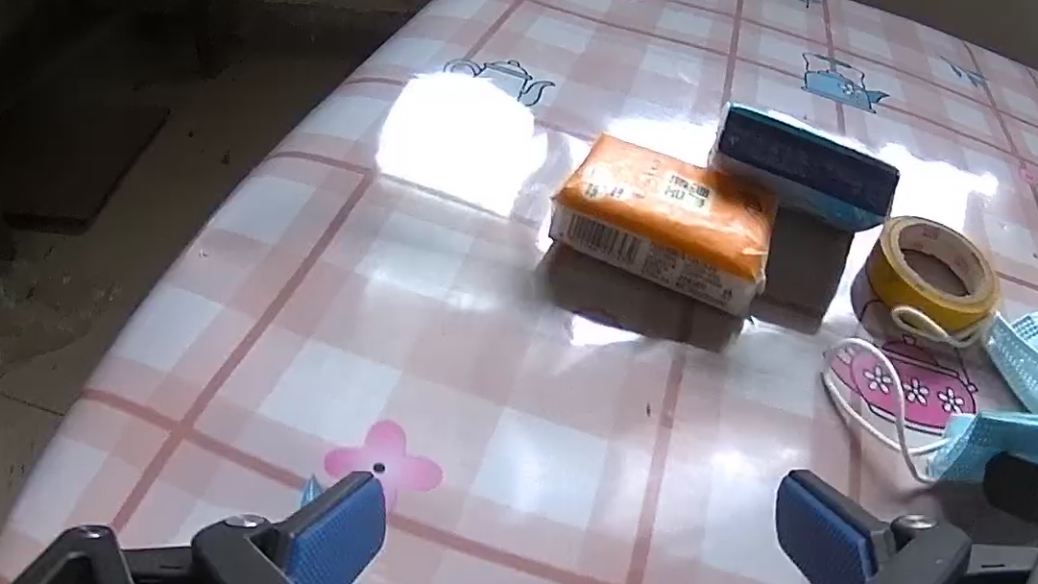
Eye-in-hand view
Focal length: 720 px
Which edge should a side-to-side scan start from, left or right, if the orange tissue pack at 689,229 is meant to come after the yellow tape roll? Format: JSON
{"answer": "right"}
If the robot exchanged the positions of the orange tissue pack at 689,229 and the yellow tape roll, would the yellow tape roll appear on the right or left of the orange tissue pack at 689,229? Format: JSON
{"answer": "left"}
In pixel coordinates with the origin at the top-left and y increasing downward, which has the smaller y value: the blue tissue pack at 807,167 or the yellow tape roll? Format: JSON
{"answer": "the blue tissue pack"}
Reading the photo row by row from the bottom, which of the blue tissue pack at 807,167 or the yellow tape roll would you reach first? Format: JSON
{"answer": "the yellow tape roll"}
